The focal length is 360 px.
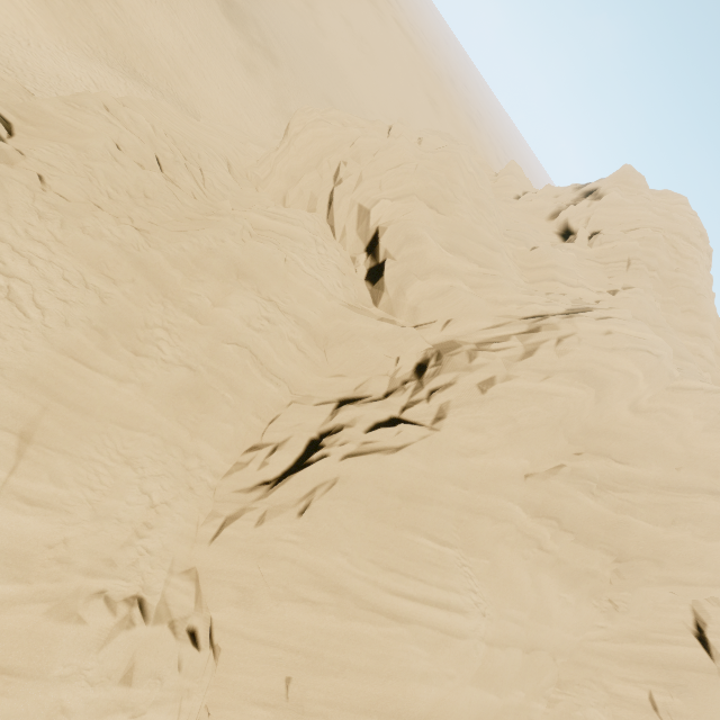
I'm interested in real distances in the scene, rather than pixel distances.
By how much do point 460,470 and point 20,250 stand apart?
1439 cm

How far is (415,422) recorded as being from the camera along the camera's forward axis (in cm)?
1280

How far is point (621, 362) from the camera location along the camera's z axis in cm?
1165

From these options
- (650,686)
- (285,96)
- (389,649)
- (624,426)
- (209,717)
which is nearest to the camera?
(389,649)

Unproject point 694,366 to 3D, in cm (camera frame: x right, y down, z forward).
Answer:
(1493, 28, 1606)

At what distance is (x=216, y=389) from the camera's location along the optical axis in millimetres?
12688

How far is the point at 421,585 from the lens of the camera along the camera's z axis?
1044 cm

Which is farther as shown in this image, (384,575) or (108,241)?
(108,241)

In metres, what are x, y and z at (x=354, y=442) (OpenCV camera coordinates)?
(-0.17, 2.83, 12.32)

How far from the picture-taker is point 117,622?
8.76m

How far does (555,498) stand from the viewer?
12250mm

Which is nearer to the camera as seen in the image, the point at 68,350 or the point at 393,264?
the point at 68,350

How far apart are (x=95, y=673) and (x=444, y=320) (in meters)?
14.9

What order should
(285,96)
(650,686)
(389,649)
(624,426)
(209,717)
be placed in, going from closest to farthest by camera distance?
1. (389,649)
2. (209,717)
3. (624,426)
4. (650,686)
5. (285,96)

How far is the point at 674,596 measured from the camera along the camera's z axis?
15055 mm

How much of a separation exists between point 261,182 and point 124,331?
15.3 m

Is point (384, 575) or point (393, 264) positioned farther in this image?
point (393, 264)

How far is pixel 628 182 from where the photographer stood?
23.0 metres

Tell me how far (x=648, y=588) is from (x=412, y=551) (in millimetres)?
11315

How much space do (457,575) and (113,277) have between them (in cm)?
1412

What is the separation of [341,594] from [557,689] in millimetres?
11538

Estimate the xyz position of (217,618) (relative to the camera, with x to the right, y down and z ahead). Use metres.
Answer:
(-4.30, 7.81, 10.88)

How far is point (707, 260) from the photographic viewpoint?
21.7 metres
